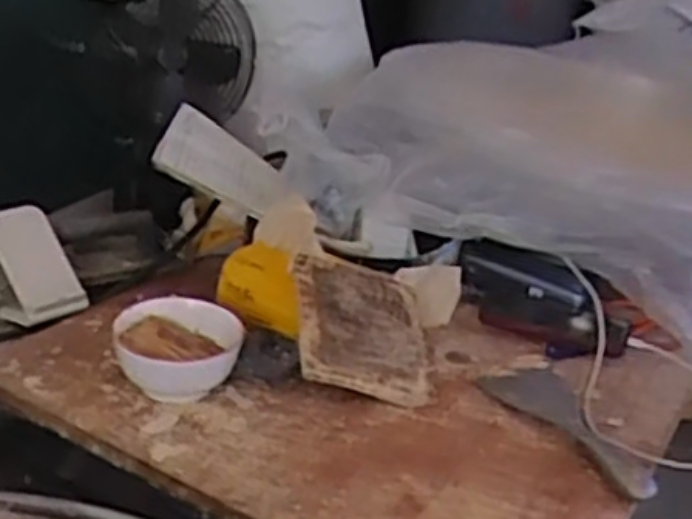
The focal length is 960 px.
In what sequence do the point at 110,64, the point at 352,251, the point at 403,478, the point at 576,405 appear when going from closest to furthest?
the point at 403,478 < the point at 576,405 < the point at 352,251 < the point at 110,64

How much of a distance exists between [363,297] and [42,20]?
53.6 cm

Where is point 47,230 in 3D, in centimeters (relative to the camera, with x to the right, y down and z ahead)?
(-32.9, -3.2, 104.7)

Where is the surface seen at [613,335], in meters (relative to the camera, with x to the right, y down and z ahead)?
(0.284, 0.081, 1.032)

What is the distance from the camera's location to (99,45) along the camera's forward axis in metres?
1.187

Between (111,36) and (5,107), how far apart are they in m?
0.168

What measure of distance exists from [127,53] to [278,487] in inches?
25.49

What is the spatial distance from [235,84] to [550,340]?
0.586m

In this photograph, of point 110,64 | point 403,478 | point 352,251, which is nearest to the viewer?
point 403,478

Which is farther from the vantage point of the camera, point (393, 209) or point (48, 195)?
point (48, 195)

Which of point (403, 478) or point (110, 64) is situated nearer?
point (403, 478)

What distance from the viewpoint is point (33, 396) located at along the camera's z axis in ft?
2.848

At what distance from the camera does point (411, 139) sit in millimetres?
1154

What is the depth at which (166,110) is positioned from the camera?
4.144 feet

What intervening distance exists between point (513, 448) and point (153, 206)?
0.657 meters

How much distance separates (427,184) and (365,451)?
0.346m

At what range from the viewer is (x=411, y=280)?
1.052 m

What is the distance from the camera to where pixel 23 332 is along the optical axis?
0.983 meters

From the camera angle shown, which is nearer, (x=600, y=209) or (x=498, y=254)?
(x=600, y=209)

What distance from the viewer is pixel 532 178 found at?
105.0 centimetres

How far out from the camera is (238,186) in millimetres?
1140

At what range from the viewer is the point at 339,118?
1232 millimetres

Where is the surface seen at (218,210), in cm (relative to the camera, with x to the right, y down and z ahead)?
(-16.4, -6.3, 123.1)
